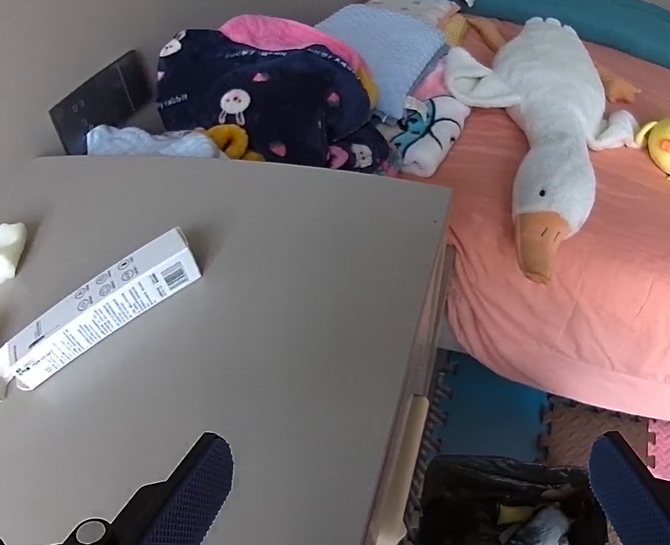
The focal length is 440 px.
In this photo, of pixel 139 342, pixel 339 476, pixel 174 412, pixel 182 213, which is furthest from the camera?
pixel 182 213

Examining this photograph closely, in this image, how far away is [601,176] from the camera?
754 mm

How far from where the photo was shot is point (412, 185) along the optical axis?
0.314 m

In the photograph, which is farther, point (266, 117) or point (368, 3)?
point (368, 3)

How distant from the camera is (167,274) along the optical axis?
257 millimetres

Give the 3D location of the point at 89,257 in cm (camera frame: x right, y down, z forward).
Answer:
(-19.1, -1.6, 30.3)

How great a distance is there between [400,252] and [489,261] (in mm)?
473

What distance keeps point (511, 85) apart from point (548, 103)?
107mm

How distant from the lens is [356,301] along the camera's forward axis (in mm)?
250

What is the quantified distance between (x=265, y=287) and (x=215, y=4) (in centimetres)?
68.6

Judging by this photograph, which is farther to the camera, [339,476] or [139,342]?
[139,342]

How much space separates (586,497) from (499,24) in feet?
4.931

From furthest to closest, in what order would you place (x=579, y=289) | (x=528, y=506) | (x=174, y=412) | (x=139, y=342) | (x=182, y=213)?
1. (x=528, y=506)
2. (x=579, y=289)
3. (x=182, y=213)
4. (x=139, y=342)
5. (x=174, y=412)

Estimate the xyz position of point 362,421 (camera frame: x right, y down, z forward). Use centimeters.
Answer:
(1.2, 7.1, 20.3)

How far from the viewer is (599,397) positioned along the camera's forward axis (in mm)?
831

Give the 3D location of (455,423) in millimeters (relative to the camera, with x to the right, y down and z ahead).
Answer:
(269, 343, 935)

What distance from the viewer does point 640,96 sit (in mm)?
1005

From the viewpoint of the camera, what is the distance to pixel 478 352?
831mm

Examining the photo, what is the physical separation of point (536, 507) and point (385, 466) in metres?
0.759

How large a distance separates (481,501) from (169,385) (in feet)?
2.437

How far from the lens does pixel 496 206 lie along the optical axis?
2.283 ft

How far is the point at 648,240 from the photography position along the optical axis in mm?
642
